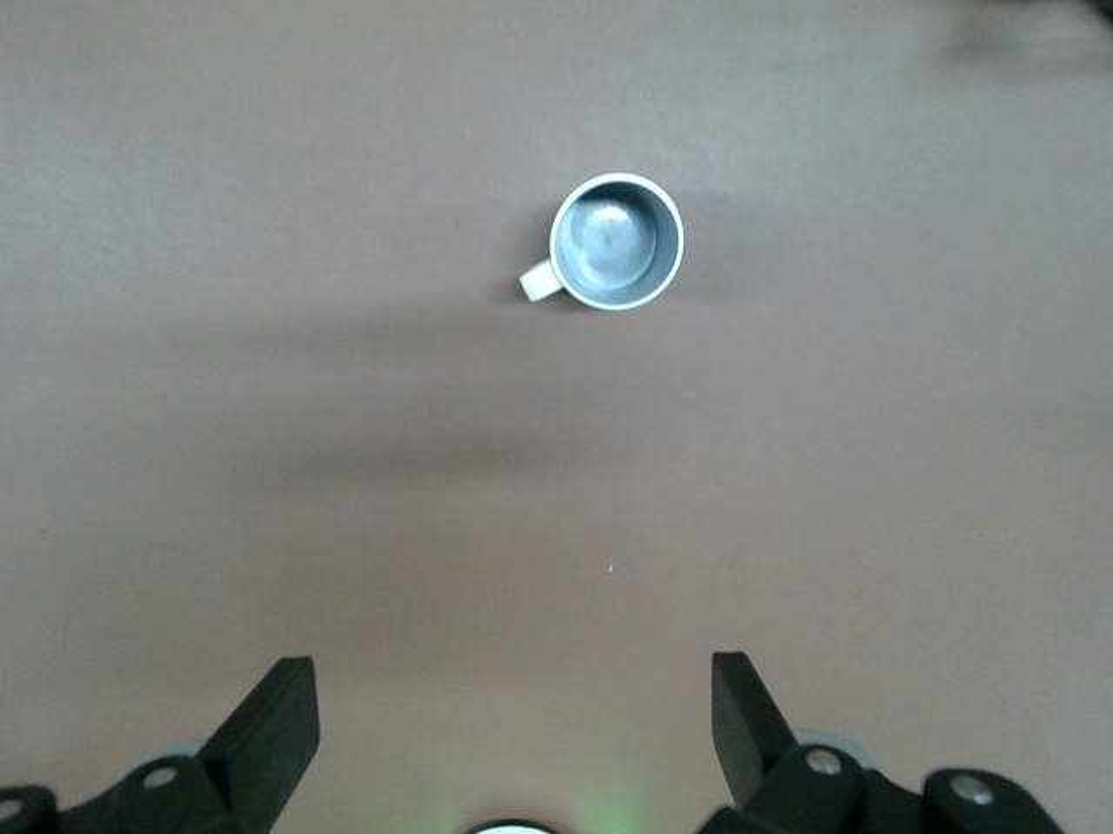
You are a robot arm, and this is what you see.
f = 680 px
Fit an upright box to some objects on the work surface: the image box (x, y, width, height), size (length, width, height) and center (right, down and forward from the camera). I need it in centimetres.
- white mug: [520, 174, 163, 137]; [10.1, 9.0, 6.9]; [3.4, -12.4, 47.7] cm

